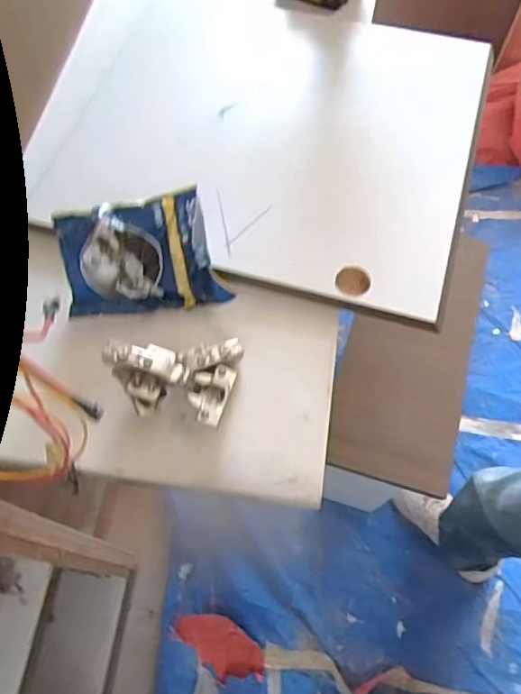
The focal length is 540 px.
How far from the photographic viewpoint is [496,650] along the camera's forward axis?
3.543ft

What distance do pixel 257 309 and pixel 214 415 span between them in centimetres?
12.9

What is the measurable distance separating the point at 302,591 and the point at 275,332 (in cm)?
81.4

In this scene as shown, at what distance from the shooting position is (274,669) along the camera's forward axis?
1085mm

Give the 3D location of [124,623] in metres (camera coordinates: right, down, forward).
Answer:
(-0.286, 0.582, 1.144)

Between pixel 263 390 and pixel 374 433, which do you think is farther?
pixel 374 433

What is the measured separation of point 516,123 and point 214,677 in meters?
1.672

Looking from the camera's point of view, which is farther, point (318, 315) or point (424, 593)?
point (424, 593)

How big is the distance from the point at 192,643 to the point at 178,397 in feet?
2.622

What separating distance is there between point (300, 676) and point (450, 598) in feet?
1.134

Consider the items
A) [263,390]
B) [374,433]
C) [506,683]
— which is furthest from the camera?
[506,683]

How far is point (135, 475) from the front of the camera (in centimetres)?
49.4

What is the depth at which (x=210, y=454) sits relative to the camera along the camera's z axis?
1.626 feet

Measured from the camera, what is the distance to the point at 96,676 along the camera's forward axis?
1.075 m

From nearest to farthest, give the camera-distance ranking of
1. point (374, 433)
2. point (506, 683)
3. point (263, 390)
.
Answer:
point (263, 390)
point (374, 433)
point (506, 683)

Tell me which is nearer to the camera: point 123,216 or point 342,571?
point 123,216

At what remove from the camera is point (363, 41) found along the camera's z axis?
2.405 feet

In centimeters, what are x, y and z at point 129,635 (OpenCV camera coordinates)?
(-27.5, 60.6, 114.0)

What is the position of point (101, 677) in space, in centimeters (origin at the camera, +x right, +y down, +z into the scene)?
(-31.6, 65.6, 107.8)

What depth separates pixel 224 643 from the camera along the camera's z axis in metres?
1.092

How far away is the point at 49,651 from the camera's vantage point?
3.438 ft

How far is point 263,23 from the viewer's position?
749 mm

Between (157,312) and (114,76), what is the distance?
19.18 inches
